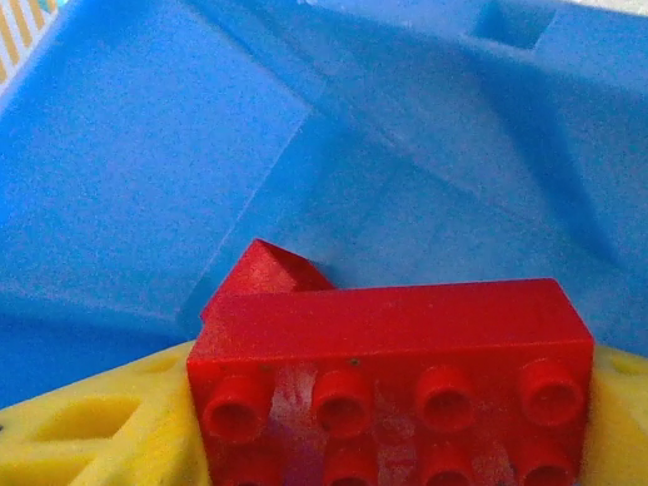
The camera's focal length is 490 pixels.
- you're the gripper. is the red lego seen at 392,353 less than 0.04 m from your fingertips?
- yes
